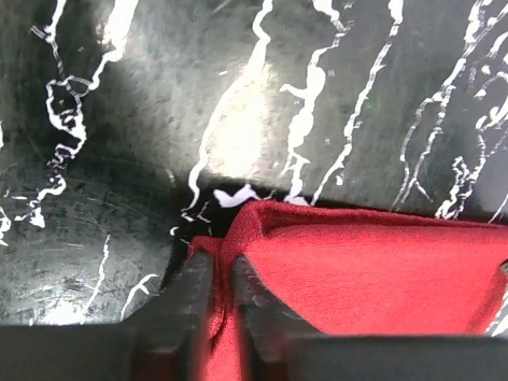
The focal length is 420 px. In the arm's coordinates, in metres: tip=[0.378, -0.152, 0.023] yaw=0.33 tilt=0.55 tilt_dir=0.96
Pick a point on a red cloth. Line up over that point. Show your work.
Red cloth: at (358, 272)
Going straight down, the gripper lands at: (218, 254)
Gap right in the picture ≈ 0.073 m
Gap up in the picture ≈ -0.034 m
Picture right, in the arm's axes = (cos(yaw), sin(yaw)) = (cos(0.33), sin(0.33)) = (0.946, 0.324)
Picture up, in the arm's axes = (-sin(yaw), cos(yaw)) = (-0.324, 0.946)
Move = gap right × picture right + gap up × picture up = 0.073 × (0.946, 0.324) + (-0.034) × (-0.324, 0.946) = (0.080, -0.009) m
Target = tip + move = (0.378, -0.152) + (0.080, -0.009) = (0.458, -0.161) m
Length of the move = √(0.080² + (-0.009)²) = 0.081 m
Lined up before the move (within 0.02 m)? 0.081 ≥ 0.02, so no
